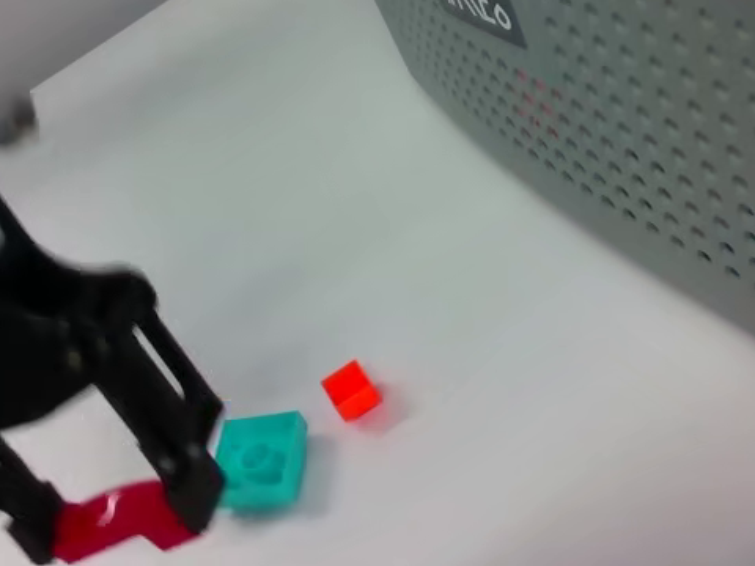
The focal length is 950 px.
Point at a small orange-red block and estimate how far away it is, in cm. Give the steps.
Location: (349, 389)
Opposite edges: (338, 371), (365, 411)
Apparent span = sqrt((365 - 338)^2 + (411 - 371)^2) = 48 px
True span: about 1.7 cm
Depth = focal length * true span / apparent span = 950 * 1.7 / 48 = 33.6 cm
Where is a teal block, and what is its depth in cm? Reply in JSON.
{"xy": [263, 448], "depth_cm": 33.6}
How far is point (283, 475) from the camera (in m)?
0.321
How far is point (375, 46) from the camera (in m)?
0.523
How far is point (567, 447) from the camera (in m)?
0.294
